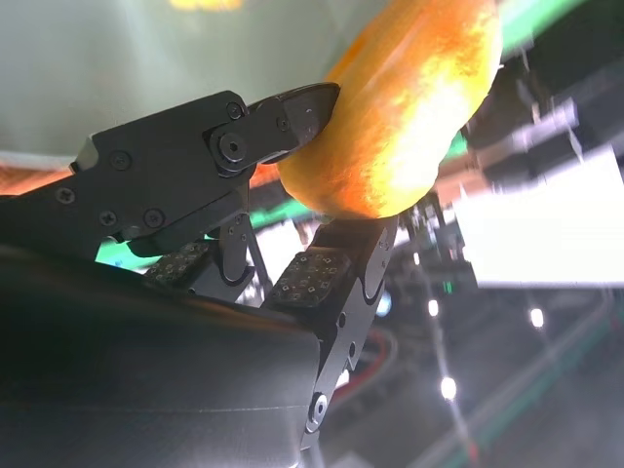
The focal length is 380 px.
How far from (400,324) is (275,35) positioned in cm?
588.7

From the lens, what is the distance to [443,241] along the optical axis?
215.39 inches

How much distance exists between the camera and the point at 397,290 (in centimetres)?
579.8

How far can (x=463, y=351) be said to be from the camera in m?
4.234

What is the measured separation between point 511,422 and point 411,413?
3.145 feet

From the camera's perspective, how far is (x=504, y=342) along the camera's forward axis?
4.001 meters

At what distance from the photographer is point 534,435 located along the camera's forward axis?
112.36 inches

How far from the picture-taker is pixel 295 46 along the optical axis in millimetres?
197

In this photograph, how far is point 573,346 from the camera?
3.458 metres

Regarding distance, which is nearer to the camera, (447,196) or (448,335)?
(447,196)

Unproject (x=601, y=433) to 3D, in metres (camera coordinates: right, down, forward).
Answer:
(2.000, 1.406, 2.640)

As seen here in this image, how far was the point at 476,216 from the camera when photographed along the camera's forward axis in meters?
2.471

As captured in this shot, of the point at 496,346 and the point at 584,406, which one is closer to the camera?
the point at 584,406

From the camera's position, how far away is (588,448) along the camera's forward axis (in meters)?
2.586

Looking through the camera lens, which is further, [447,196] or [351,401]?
[351,401]

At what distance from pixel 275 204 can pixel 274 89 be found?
28.09 inches

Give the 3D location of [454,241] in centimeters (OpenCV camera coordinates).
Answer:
(199.5, 12.0, 544.3)

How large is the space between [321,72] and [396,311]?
587.7 cm

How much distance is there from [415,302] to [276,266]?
4.182 m

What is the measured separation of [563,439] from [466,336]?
1.740 m

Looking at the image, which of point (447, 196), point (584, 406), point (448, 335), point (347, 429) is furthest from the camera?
point (448, 335)

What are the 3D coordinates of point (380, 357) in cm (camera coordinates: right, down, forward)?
(85.8, 164.4, 501.2)

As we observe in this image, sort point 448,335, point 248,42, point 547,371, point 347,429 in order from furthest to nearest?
point 448,335 > point 347,429 > point 547,371 > point 248,42
